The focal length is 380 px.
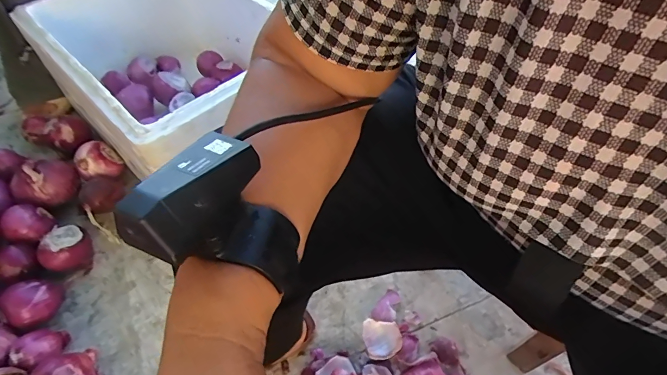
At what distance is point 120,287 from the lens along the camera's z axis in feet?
2.347

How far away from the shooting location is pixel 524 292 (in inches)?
9.52

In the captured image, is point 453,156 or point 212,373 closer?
point 212,373

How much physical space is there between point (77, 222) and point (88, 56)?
1.468ft

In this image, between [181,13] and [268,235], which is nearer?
[268,235]

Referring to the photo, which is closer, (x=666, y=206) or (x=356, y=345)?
(x=666, y=206)

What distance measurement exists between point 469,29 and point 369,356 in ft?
1.973

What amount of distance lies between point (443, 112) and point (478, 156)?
3.4cm

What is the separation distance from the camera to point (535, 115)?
0.196 meters

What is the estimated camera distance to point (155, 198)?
6.26 inches

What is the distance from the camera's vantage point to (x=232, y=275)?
0.186 m

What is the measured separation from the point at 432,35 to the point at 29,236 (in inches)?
32.09

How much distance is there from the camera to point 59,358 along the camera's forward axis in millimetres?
589

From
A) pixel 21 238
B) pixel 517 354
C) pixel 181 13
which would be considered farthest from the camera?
pixel 181 13

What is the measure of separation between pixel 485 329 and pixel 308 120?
0.624m

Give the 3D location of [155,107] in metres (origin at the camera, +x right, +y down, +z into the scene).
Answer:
(-0.441, -0.199, 0.948)

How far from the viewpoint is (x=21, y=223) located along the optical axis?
27.83 inches

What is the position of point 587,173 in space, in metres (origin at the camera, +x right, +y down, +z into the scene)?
(0.130, -0.007, 0.196)

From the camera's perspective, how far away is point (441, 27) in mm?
213

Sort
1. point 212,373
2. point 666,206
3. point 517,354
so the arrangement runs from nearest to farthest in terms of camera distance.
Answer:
point 212,373 → point 666,206 → point 517,354

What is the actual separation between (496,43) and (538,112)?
0.136 ft

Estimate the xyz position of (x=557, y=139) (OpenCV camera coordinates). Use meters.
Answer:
(0.114, -0.025, 0.195)

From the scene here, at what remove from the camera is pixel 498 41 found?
19.5cm
